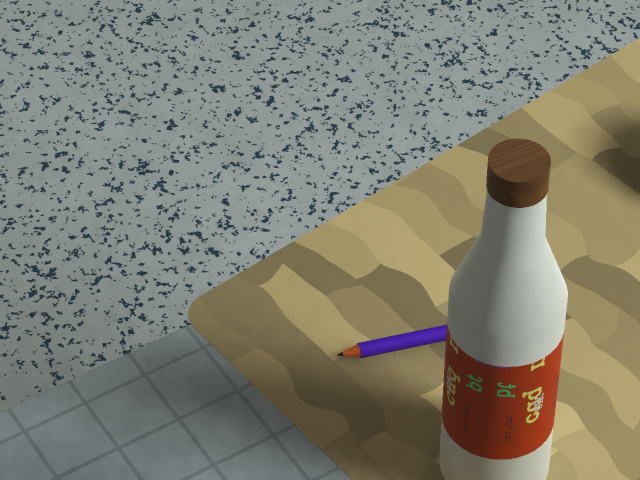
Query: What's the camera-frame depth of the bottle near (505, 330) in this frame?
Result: Around 1.16m.
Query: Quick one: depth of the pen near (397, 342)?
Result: I'd say 1.33m.
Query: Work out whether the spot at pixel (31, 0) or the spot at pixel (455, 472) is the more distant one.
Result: The spot at pixel (31, 0) is the farther one.
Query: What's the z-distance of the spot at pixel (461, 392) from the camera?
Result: Estimated at 1.20m.
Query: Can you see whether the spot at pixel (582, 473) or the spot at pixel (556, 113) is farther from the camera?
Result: The spot at pixel (556, 113) is the more distant one.
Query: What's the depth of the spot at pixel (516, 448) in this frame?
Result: Approximately 1.22m.
